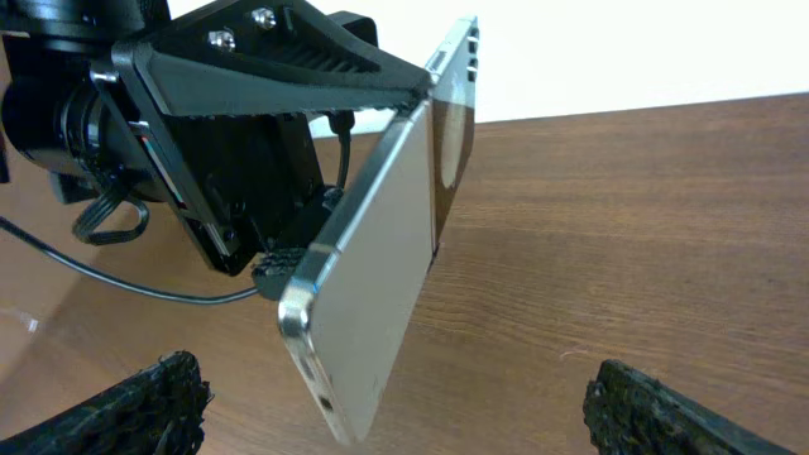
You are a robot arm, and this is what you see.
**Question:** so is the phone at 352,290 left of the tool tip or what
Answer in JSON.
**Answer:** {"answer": true}

